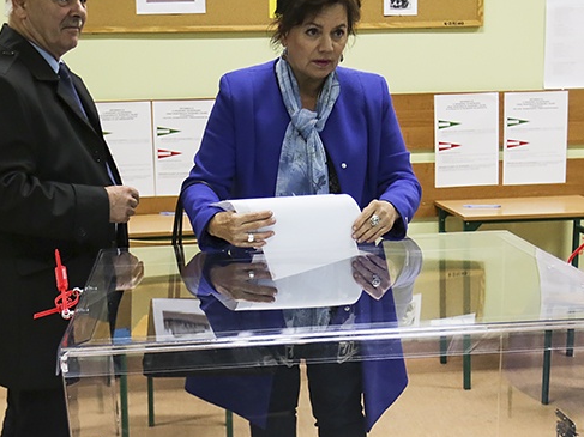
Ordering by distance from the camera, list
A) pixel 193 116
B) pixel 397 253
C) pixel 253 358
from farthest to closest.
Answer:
pixel 193 116 → pixel 397 253 → pixel 253 358

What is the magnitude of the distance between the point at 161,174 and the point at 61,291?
2593 millimetres

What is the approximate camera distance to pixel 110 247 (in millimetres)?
2177

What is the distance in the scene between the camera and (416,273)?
1539 mm

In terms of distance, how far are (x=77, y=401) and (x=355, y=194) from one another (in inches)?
41.5

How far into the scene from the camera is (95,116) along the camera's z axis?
231cm

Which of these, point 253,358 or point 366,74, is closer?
point 253,358

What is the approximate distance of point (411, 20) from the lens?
4089mm

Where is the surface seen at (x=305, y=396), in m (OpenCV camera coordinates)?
(0.02, 0.24, 1.29)

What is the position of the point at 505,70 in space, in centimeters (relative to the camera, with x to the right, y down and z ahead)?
(94, -65, 420)

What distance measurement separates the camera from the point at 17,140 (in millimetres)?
2017

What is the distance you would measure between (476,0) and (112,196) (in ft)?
8.28

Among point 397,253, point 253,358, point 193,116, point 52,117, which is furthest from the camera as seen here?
point 193,116

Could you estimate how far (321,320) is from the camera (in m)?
1.20

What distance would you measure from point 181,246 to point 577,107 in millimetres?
2869

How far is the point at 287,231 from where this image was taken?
5.41 ft

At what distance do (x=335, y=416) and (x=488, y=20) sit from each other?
10.4ft

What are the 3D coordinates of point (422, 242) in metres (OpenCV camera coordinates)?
(0.25, 0.05, 1.83)

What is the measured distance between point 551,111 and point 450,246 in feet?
8.67

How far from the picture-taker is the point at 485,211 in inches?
153

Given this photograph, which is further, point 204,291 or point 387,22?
point 387,22

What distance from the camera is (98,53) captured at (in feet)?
13.0

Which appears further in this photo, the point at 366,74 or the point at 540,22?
the point at 540,22
